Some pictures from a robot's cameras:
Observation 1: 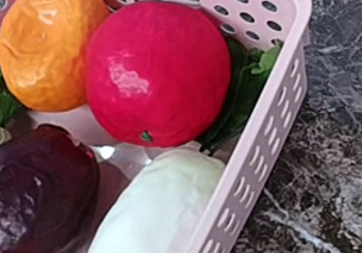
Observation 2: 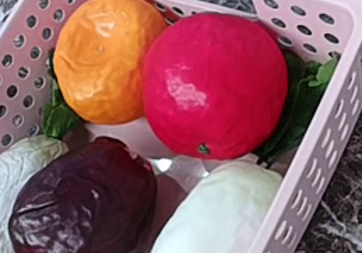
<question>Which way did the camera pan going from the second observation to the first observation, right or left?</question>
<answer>right</answer>
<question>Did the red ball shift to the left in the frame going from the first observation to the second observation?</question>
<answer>no</answer>
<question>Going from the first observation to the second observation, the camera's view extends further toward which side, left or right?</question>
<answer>left</answer>
